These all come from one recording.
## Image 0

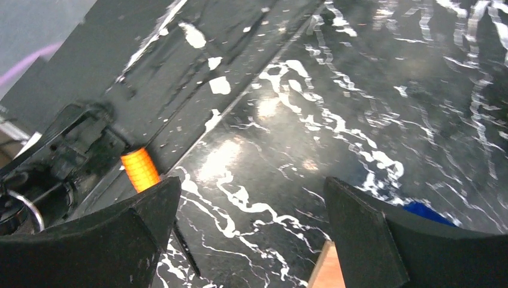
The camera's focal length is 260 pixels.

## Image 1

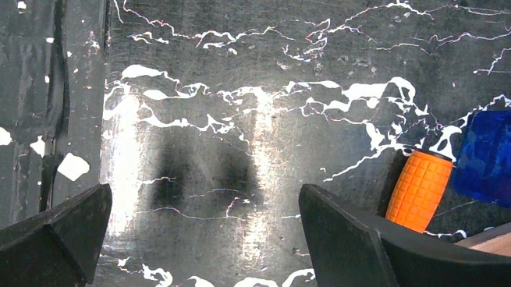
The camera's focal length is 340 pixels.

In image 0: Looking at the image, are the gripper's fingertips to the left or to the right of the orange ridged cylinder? right
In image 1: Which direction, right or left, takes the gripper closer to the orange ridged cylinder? right
